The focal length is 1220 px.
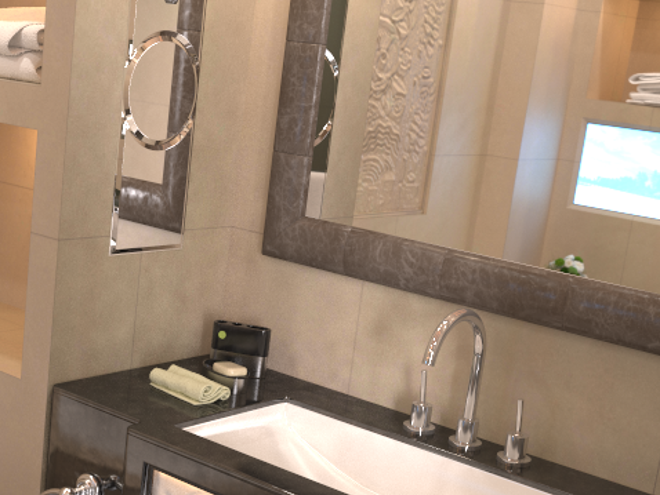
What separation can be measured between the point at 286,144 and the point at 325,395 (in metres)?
0.51

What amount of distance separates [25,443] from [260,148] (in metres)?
0.78

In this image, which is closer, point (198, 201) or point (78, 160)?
point (78, 160)

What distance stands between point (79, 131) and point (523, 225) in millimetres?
822

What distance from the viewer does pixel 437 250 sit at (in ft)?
7.62

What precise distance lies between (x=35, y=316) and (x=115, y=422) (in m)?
0.28

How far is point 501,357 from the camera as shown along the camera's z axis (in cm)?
229

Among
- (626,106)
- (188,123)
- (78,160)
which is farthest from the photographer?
(188,123)

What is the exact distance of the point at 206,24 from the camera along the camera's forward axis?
2.47m

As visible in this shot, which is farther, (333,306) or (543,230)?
(333,306)

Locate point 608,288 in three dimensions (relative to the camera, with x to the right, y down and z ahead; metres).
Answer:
(0.47, 0.07, 2.13)

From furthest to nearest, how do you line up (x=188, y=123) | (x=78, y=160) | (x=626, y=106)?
(x=188, y=123) > (x=78, y=160) > (x=626, y=106)

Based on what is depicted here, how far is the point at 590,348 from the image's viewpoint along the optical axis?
219cm

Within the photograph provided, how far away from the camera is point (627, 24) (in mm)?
2101

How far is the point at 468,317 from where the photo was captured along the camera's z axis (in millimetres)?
2151

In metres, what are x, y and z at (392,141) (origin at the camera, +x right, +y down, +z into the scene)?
(0.12, -0.20, 2.38)

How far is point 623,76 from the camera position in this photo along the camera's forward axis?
6.92 ft

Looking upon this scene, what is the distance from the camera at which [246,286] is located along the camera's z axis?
264cm

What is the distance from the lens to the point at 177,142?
246 centimetres

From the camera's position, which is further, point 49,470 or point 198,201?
point 198,201

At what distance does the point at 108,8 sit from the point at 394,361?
2.85 feet

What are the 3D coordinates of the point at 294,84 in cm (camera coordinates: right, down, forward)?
(-7, -32, 248)

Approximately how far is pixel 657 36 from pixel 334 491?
2.96 feet
